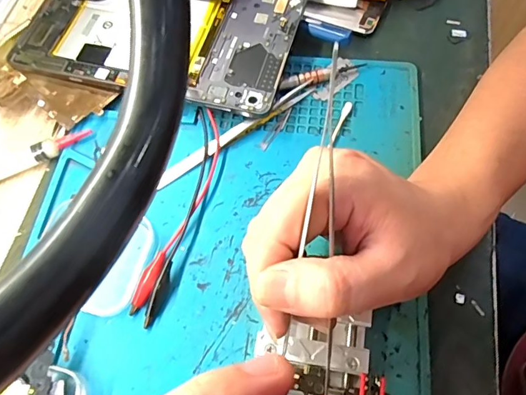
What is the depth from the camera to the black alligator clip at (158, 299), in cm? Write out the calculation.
Edges: (172, 261), (145, 329)
Real size parallel to the image plane: about 4.3 cm
Apparent size = sqrt((172 - 145)^2 + (329 - 261)^2) = 73 px
Focal length: about 440 px
Distance from the camera = focal length * real size / apparent size = 440 * 4.3 / 73 = 25.9 cm
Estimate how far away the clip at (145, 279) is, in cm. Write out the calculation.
Edges: (161, 250), (132, 314)
Real size parallel to the image plane: about 4.2 cm
Apparent size = sqrt((161 - 132)^2 + (314 - 250)^2) = 70 px
Distance from the camera = focal length * real size / apparent size = 440 * 4.2 / 70 = 26.4 cm
